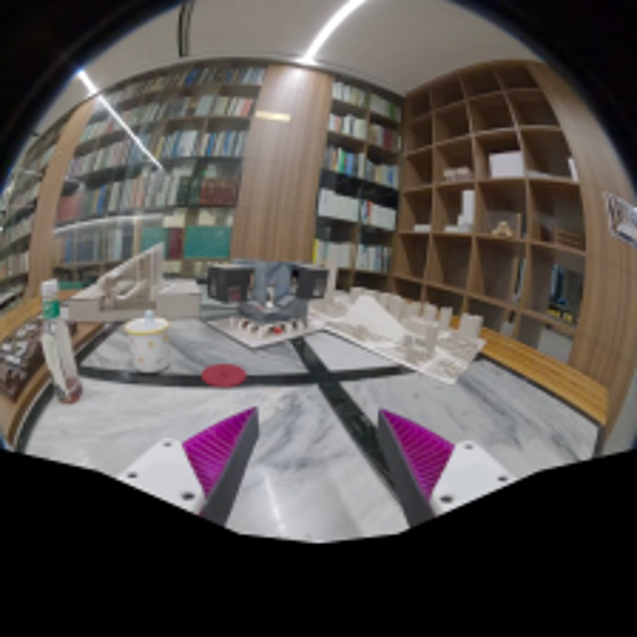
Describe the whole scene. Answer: A gripper with two magenta-lined fingers reaches over a white and grey marbled table with dark stripes. On the table are architectural models, a lidded cup, a bottle and a flat red disc. Behind it are shelves full of books and a wooden cubby shelf, with strip lights on the ceiling.
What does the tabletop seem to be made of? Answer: Marble or a marble-look stone
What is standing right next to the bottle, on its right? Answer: A white lidded cup with yellow spots
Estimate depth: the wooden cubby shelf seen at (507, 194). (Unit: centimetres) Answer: 143.9 centimetres, roughly.
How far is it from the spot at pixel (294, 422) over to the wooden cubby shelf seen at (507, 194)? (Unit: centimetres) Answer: Somewhere around 231.8 centimetres.
